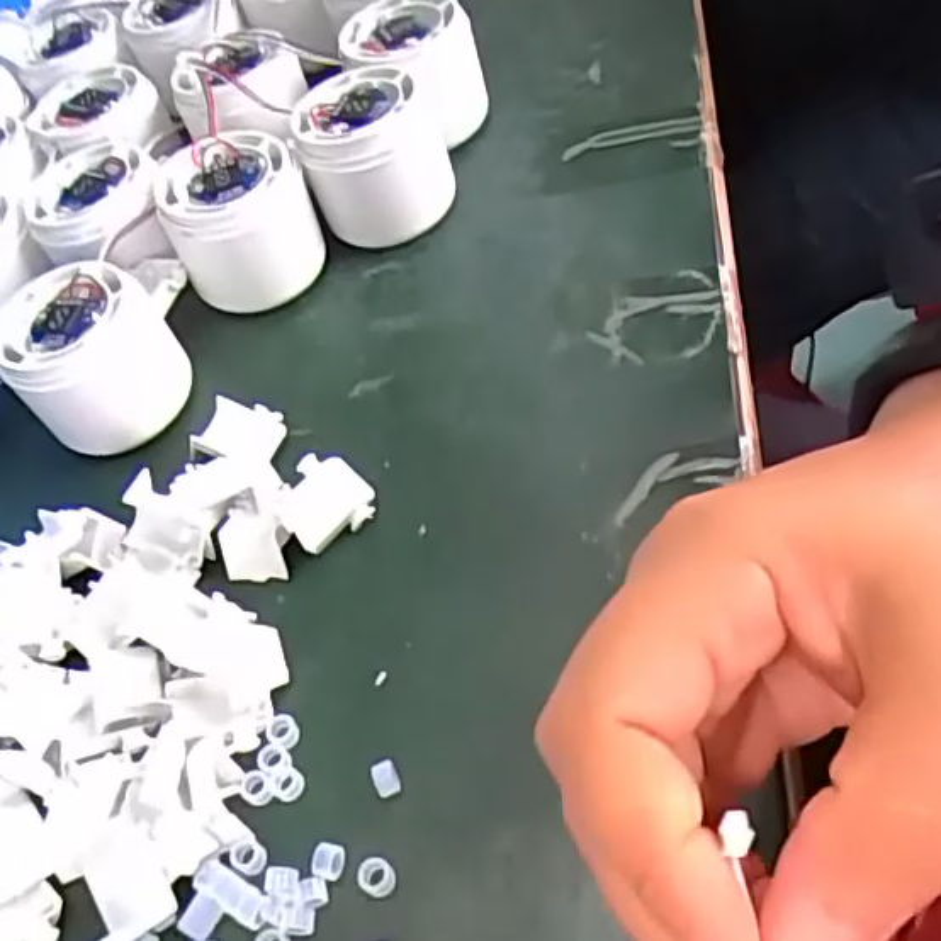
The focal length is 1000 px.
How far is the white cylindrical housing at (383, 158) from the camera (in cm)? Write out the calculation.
Endpoints: (339, 73), (410, 241)
Physical span ≈ 7.5 cm
Span in pixels = √((410 − 339)² + (241 − 73)²) = 182 px
Distance = focal length × physical span / span in pixels = 1000 × 7.5 / 182 = 41.2 cm
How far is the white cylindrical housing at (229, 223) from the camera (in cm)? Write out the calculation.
Endpoints: (208, 138), (265, 312)
Physical span ≈ 7.3 cm
Span in pixels = √((265 − 208)² + (312 − 138)²) = 183 px
Distance = focal length × physical span / span in pixels = 1000 × 7.3 / 183 = 39.9 cm
